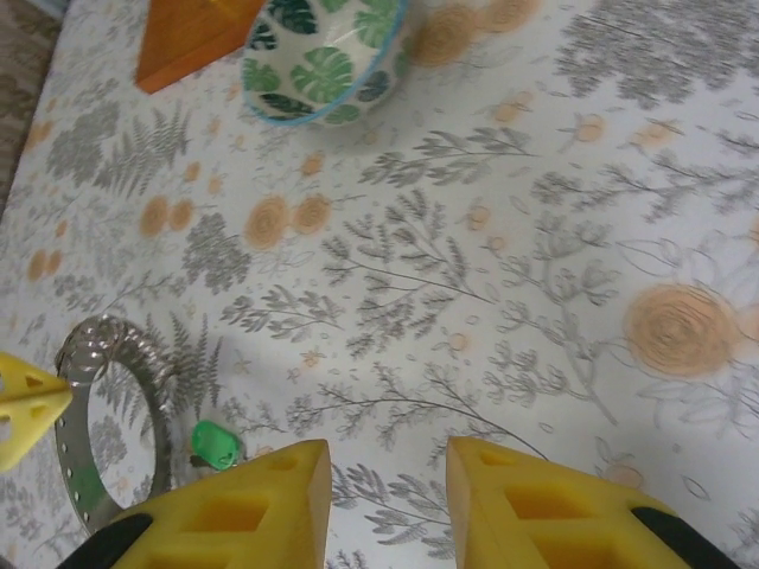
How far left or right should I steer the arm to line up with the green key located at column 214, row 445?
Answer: left by 4.4 in
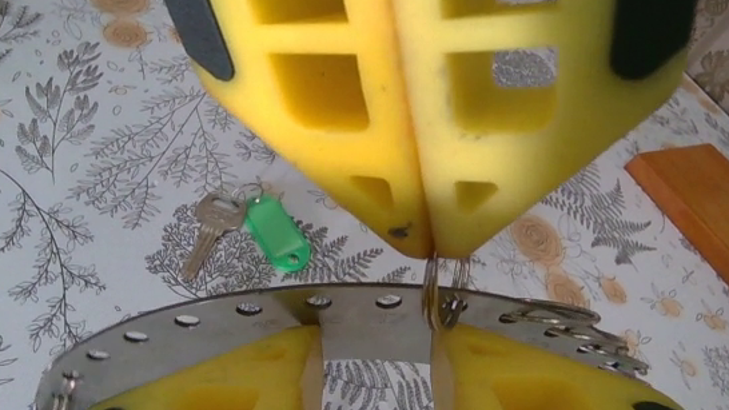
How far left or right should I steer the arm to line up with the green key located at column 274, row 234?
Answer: left by 2.0 in
